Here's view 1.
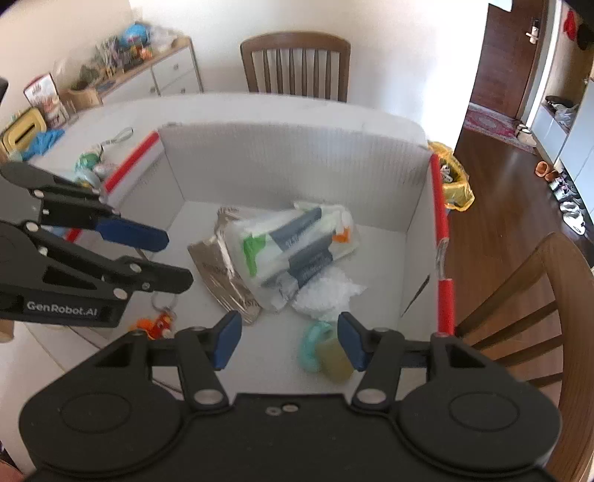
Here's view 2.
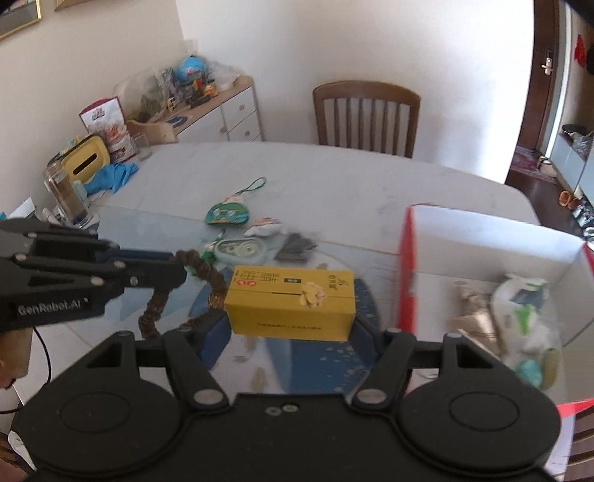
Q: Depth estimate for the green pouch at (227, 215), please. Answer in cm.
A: about 43.2cm
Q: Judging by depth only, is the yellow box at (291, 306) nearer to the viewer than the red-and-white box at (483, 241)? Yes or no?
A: yes
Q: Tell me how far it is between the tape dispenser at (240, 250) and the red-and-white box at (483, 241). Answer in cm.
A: about 33.2cm
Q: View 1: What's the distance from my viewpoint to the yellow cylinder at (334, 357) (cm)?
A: about 19.6cm
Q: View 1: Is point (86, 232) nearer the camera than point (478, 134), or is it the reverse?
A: point (86, 232)
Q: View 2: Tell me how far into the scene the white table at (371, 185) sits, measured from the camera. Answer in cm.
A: about 49.4cm
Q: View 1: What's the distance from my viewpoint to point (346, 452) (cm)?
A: about 3.9cm
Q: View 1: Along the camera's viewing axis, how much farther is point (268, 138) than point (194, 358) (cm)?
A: about 16.2cm
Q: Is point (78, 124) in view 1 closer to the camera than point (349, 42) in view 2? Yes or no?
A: yes
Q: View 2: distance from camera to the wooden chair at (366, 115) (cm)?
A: about 107.1cm
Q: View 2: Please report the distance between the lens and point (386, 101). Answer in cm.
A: about 96.7cm
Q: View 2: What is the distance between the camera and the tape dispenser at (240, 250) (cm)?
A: about 39.9cm
